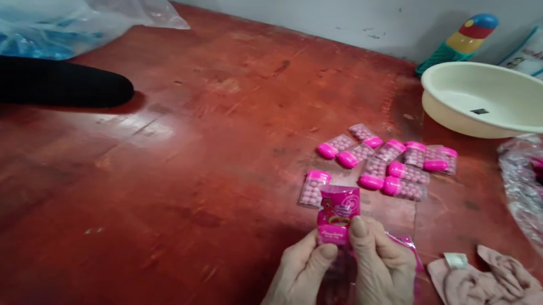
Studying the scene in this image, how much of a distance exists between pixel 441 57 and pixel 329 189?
0.595 m

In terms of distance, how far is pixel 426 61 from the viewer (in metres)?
0.490

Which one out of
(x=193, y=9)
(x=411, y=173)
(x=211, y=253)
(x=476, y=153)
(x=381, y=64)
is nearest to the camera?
(x=211, y=253)

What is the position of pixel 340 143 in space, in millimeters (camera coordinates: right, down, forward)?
(133, -22, 369)

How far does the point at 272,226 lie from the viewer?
0.302 metres

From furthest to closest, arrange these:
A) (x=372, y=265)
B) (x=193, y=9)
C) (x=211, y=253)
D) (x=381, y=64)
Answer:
(x=193, y=9) → (x=381, y=64) → (x=211, y=253) → (x=372, y=265)

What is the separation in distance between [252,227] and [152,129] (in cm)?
28.4

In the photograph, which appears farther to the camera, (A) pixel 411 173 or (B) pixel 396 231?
(A) pixel 411 173

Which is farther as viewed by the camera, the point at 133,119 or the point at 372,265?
the point at 133,119

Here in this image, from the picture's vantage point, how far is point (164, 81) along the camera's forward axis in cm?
47.9

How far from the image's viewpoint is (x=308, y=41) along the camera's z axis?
609mm

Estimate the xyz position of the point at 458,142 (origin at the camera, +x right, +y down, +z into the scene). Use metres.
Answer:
(0.420, -0.027, 0.387)

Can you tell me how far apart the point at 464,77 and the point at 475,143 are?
0.211 meters

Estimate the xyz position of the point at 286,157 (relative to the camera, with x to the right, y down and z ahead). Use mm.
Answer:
(29, 11, 364)

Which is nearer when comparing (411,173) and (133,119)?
(411,173)

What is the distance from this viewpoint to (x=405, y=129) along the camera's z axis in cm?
40.0

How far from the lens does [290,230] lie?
0.299 metres

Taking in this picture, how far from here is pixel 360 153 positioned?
35.7 cm

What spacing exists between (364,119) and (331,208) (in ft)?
1.009

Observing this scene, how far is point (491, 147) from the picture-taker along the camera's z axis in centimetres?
37.6

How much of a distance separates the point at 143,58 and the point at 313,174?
0.553 meters

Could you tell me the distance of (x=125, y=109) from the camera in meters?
0.444

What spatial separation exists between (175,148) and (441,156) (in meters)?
0.484
